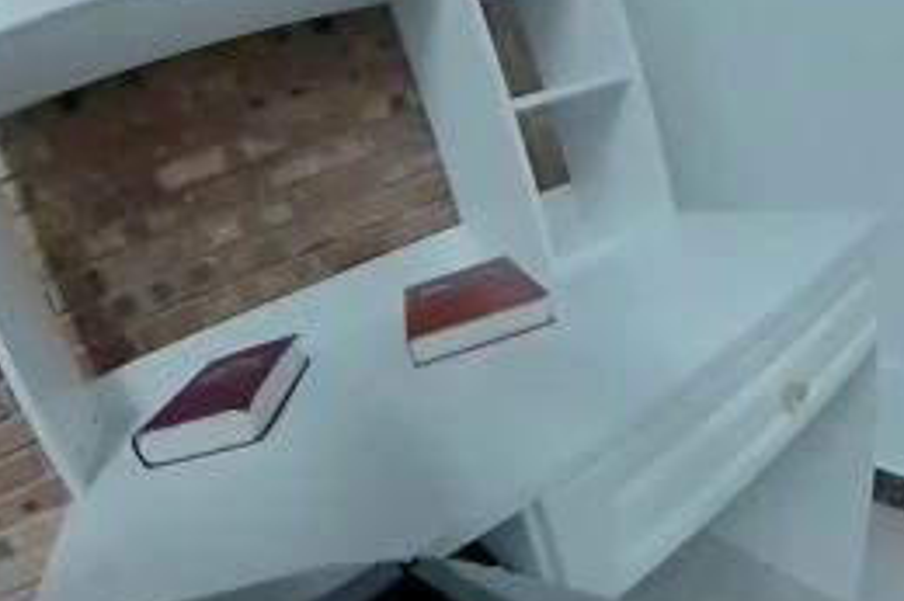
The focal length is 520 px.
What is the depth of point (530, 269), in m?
0.809
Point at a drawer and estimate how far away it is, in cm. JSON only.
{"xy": [617, 519], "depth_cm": 37.5}
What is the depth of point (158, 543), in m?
0.397
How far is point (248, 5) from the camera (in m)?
0.662
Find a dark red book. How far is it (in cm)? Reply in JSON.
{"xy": [485, 303], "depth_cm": 61.8}
